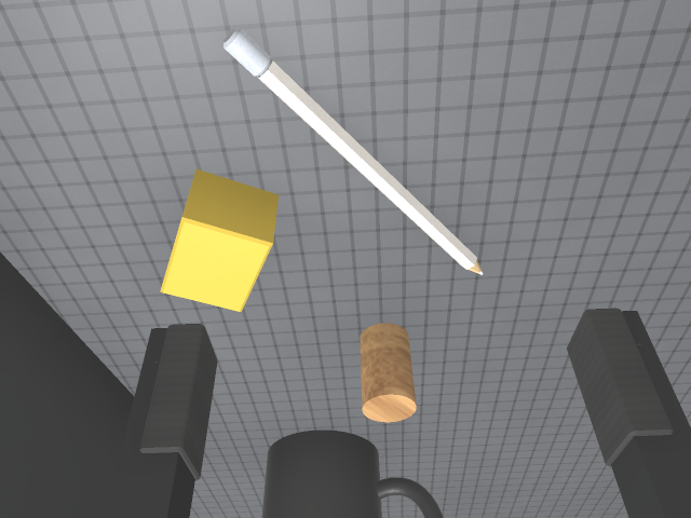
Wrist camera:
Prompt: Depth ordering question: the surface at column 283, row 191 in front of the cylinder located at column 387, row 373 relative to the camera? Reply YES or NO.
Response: YES

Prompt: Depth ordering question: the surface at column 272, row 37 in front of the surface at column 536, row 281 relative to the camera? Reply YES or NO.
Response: YES

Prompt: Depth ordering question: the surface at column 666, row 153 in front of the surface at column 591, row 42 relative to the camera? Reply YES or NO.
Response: NO

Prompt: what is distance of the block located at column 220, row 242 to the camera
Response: 18 cm

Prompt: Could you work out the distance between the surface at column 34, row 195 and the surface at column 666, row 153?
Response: 22 cm

